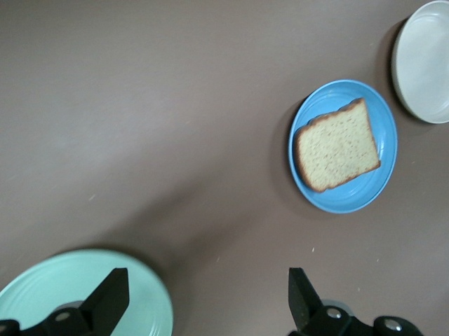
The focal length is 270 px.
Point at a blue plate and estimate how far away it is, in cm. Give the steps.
Position in the image: (356, 194)
Edges: (343, 80), (343, 213)
Size in the image = 213 - 80 = 133 px
Real size ≈ 20.1 cm
Distance from the camera = focal length · real size / size in the image = 270 · 20.1 / 133 = 40.8 cm
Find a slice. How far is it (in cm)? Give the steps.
Position in the image: (335, 150)
Edges: (322, 114), (352, 179)
Size in the image = √((352 - 322)² + (179 - 114)²) = 72 px
Real size ≈ 11.1 cm
Distance from the camera = focal length · real size / size in the image = 270 · 11.1 / 72 = 41.6 cm
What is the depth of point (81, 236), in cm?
32.2
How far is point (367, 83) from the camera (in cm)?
44.0
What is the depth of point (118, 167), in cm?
33.0
